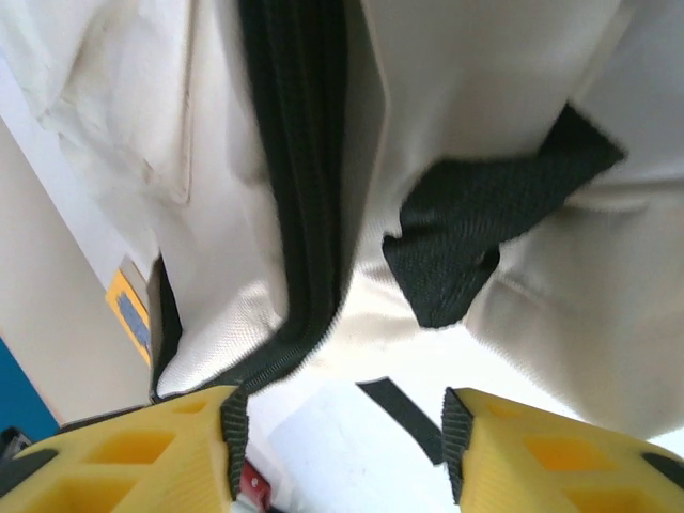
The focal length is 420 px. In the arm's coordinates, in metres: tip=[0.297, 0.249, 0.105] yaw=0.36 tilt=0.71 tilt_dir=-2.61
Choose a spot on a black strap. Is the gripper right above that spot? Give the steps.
Black strap: at (466, 207)
Going straight down, the gripper lands at: (505, 247)
Offset right in the picture ≈ 0.008 m (as if seen from straight overhead; perspective puts the point's pixel left of the landing spot)
Offset up in the picture ≈ 0.042 m
Picture right, in the arm's axes = (cos(yaw), sin(yaw)) = (cos(0.36), sin(0.36)) = (0.936, 0.352)
Picture up, in the arm's axes = (-sin(yaw), cos(yaw)) = (-0.352, 0.936)
Move = offset right × picture right + offset up × picture up = 0.008 × (0.936, 0.352) + 0.042 × (-0.352, 0.936) = (-0.007, 0.042) m
Goal = tip + move = (0.297, 0.249) + (-0.007, 0.042) = (0.290, 0.291) m
Length of the move = √((-0.007)² + 0.042²) = 0.043 m
Lined up (within 0.02 m)? 0.043 ≥ 0.02, so no
